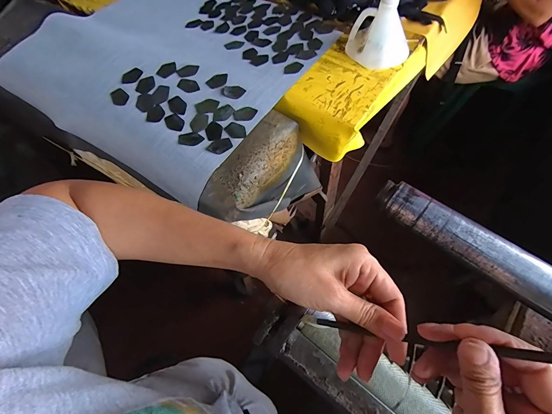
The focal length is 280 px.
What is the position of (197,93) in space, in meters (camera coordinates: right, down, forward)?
(-0.193, -0.280, 0.701)

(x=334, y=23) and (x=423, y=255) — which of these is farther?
(x=423, y=255)

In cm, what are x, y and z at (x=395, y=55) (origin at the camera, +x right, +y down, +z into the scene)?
(30.5, -38.8, 72.6)

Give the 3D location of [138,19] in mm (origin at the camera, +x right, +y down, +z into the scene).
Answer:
(-418, -572, 867)

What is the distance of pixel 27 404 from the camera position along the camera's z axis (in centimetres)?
15.4

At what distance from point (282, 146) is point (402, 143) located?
1151mm

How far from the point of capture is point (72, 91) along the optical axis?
73.6 centimetres

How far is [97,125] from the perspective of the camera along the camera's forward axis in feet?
2.293

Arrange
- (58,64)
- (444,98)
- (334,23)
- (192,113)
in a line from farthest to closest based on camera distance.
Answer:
(444,98)
(334,23)
(58,64)
(192,113)

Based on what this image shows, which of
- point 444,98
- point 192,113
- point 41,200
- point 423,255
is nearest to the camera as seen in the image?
point 41,200

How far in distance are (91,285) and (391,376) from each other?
0.275 meters

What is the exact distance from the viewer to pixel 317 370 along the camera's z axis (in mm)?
270

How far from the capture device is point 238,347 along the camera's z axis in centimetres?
112.8

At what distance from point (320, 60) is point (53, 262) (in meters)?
0.765

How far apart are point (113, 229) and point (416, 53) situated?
2.857ft

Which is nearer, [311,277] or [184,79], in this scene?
[311,277]

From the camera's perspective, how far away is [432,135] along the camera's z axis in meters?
1.460

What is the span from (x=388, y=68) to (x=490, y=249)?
0.632m

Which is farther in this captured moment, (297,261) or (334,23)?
(334,23)

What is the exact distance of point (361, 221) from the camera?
5.865 feet

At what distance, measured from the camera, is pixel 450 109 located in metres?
1.353

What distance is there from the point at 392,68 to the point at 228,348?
3.652ft

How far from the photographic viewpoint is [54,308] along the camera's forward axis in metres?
0.204
